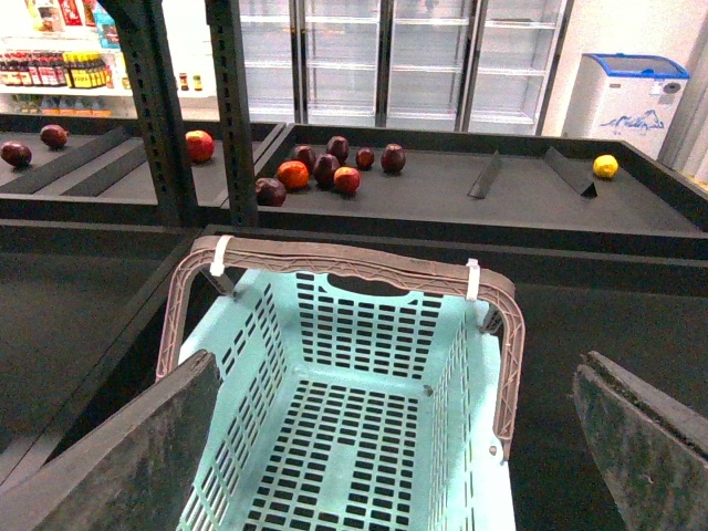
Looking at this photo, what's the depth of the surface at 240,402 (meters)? approx. 0.491 meters
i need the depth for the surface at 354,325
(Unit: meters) approx. 0.595 meters
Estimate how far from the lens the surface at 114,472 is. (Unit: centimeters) approx. 6.8 centimeters
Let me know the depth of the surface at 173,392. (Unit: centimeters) approx. 8.4 centimeters
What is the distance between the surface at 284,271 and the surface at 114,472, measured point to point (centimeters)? approx. 29.3 centimeters
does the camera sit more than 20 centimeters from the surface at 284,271 yes
